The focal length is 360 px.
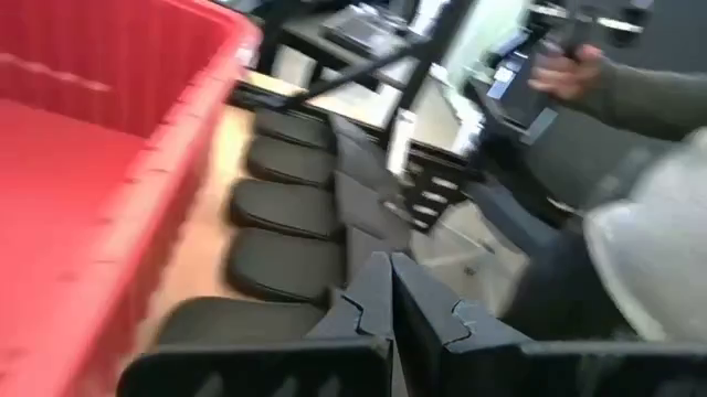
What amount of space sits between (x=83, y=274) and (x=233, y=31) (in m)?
0.333

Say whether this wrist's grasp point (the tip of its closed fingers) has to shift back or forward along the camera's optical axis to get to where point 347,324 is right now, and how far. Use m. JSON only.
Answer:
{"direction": "back", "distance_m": 0.046}

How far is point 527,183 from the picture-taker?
1.692 m

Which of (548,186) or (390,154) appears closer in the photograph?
(390,154)

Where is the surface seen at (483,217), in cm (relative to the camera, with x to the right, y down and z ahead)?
(56.6, 7.0, 159.6)

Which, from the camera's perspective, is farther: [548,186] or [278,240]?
[548,186]

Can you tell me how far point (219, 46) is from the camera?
41.5 cm

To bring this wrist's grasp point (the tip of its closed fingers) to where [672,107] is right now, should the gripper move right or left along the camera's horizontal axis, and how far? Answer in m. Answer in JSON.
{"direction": "right", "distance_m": 0.600}

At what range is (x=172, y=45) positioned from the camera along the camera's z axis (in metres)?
0.415

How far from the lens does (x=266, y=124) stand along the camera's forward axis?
0.596 m

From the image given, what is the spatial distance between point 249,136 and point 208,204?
174 mm

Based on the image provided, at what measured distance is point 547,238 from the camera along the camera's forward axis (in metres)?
1.462

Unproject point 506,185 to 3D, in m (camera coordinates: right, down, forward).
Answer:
(0.696, -0.076, 1.657)

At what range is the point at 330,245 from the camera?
0.448 m

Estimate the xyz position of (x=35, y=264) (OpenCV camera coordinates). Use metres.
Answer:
(-0.290, 0.056, 0.320)

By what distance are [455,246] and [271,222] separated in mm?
1675

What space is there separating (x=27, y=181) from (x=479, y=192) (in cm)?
149.7

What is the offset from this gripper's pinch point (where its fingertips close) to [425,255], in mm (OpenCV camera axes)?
(345, 252, 1721)

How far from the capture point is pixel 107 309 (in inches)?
5.53

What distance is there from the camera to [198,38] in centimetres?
41.2

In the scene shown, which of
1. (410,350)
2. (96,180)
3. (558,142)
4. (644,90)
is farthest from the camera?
(558,142)

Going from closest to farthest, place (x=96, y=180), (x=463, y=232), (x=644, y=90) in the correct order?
1. (x=96, y=180)
2. (x=644, y=90)
3. (x=463, y=232)

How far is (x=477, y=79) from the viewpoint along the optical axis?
0.995 m

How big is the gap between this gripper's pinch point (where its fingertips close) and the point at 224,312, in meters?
0.287

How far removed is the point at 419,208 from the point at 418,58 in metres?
0.356

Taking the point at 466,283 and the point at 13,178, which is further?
the point at 466,283

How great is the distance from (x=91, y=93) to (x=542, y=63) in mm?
804
